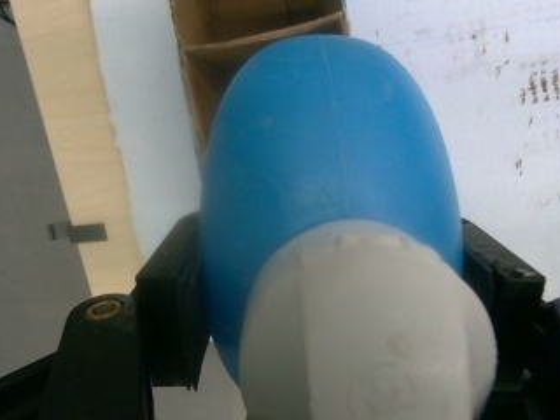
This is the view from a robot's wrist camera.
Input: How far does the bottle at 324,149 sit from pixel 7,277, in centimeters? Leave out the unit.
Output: 142.3
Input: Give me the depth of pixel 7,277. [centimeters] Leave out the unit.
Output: 118.6
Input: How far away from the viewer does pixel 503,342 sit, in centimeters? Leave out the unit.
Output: 7.5
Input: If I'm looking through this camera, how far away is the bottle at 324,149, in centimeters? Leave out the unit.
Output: 7.4
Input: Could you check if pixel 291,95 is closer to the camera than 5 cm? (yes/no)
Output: no
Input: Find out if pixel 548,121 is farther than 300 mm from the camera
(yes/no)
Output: yes
